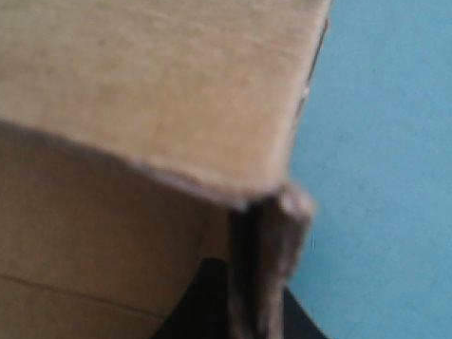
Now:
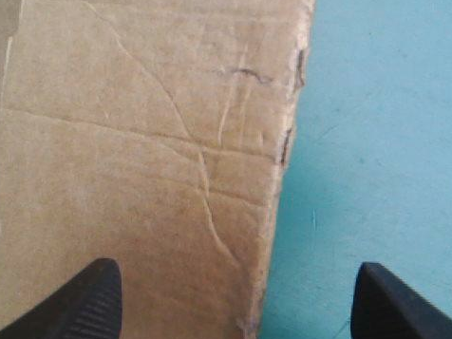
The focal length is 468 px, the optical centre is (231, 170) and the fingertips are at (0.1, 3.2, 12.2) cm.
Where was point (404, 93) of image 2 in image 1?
[402, 127]
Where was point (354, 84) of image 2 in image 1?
[357, 116]
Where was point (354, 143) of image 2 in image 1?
[354, 171]
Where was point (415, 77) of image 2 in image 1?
[412, 113]
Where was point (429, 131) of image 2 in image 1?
[422, 164]
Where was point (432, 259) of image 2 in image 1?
[421, 287]
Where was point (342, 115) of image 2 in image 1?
[344, 143]
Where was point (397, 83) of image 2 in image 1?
[395, 117]
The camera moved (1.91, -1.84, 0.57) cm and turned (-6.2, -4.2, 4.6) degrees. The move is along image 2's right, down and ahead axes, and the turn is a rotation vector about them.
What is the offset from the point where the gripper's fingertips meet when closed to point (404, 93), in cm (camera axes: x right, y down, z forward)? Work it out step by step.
Match in image 1: (402, 127)
Lens distortion: small
Corrected for the turn = (402, 127) rotated by (6.2, 4.2, -4.6) degrees = (439, 57)
Disparity in y = 57 − 93 = -36 px
Pixels from centre = 57 − 170 = -113 px
Depth = (focal length × move down − pixels from centre × move ahead) ÷ disparity = (468 × (-1.84) − (-113) × 0.57) ÷ (-36) = (-861.12 − (-64.41)) ÷ (-36) = -796.71 ÷ (-36) = 22.1 cm
Right of the camera = (x − centre x) × depth ÷ focal length = (404 − 231) × 22.1 ÷ 468 = 8.2 cm
Down from the camera = (y − centre y) × depth ÷ focal length = (93 − 170) × 22.1 ÷ 468 = -3.6 cm
Offset = (right, down, depth) − fingertips = (8.2, -3.6, 22.1) − (0.1, 3.2, 12.2) = (8.1, -6.8, 9.9) cm
Between the fingers? no
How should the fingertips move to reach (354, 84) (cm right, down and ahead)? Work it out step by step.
Match in image 1: (357, 116)
Lens distortion: small
Corrected for the turn = (357, 116) rotated by (6.2, 4.2, -4.6) degrees = (390, 50)
Disparity in x = 390 − 354 = 36 px
Pixels from centre = 390 − 231 = 159 px
Depth = (focal length × move right − pixels from centre × move ahead) ÷ disparity = (468 × 1.91 − 159 × 0.57) ÷ 36 = (893.88 − 90.63) ÷ 36 = 803.25 ÷ 36 = 22.3 cm
Right of the camera = (x − centre x) × depth ÷ focal length = (354 − 231) × 22.3 ÷ 468 = 5.9 cm
Down from the camera = (y − centre y) × depth ÷ focal length = (84 − 170) × 22.3 ÷ 468 = -4.1 cm
Offset = (right, down, depth) − fingertips = (5.9, -4.1, 22.3) − (0.1, 3.2, 12.2) = (5.8, -7.3, 10.1) cm
Between the fingers? no
